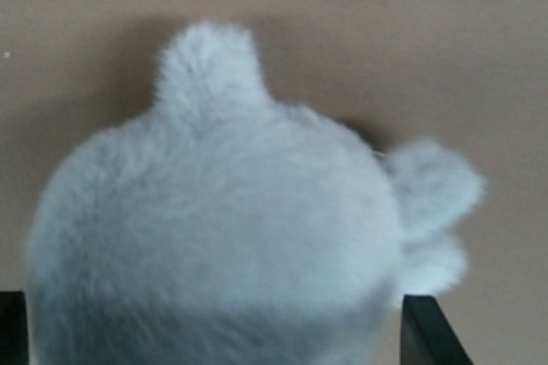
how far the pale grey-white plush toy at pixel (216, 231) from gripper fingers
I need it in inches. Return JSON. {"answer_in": 2.1}
